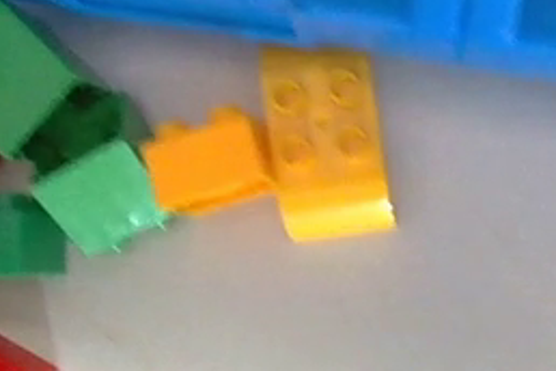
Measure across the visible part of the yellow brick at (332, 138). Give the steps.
Real span ≈ 3.1 cm
Edge pixels: (270, 148), (379, 131)
Span in pixels = √((379 − 270)² + (148 − 131)²) = 110 px
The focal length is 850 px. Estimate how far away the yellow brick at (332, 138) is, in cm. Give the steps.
Distance from the camera = focal length × real span / span in pixels = 850 × 3.1 / 110 = 24.0 cm
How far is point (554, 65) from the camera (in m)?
0.21
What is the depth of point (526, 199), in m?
0.25
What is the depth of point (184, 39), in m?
0.27
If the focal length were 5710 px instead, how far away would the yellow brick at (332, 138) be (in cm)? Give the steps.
Distance from the camera = focal length × real span / span in pixels = 5710 × 3.1 / 110 = 160.9 cm
